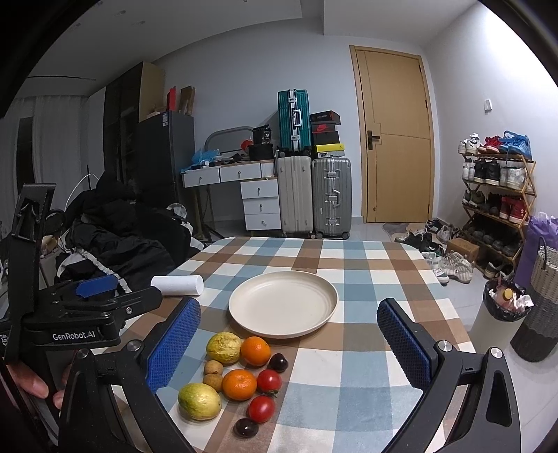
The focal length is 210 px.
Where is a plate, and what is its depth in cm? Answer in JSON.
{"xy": [283, 303], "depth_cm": 39.7}
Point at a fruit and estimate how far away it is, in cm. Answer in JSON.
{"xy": [255, 350], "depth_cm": 25.1}
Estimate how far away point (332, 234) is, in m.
1.945
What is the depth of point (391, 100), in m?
1.829
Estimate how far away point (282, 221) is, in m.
1.984
